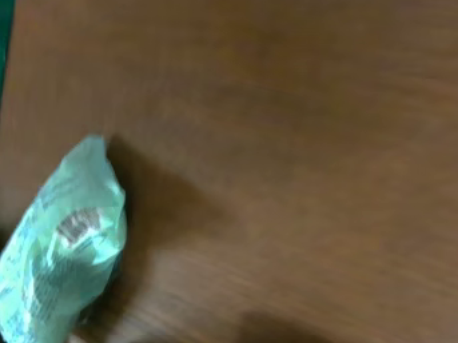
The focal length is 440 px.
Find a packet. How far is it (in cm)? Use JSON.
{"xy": [58, 259], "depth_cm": 22.7}
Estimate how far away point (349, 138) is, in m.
0.201
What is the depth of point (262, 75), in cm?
22.2
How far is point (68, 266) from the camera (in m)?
0.230
